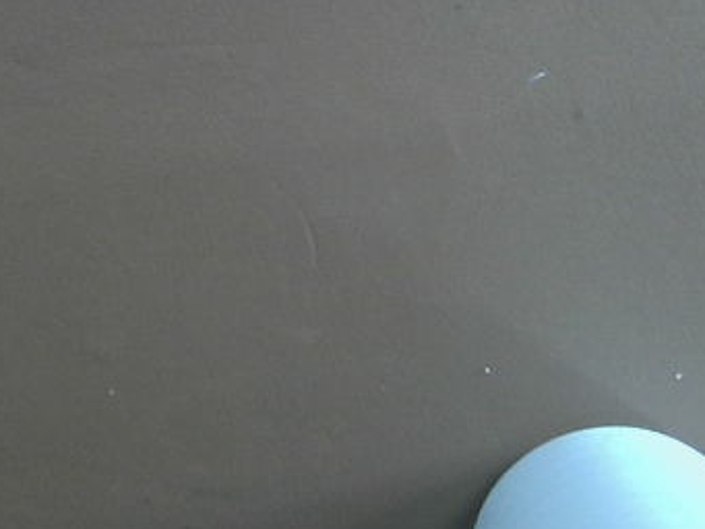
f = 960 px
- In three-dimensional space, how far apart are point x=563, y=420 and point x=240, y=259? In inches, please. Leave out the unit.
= 3.0
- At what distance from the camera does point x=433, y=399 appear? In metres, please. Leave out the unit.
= 0.206
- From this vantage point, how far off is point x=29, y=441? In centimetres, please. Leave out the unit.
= 20.6
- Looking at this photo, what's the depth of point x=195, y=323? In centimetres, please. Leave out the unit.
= 20.1
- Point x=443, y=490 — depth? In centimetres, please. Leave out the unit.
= 21.0
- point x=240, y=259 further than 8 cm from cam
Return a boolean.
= true
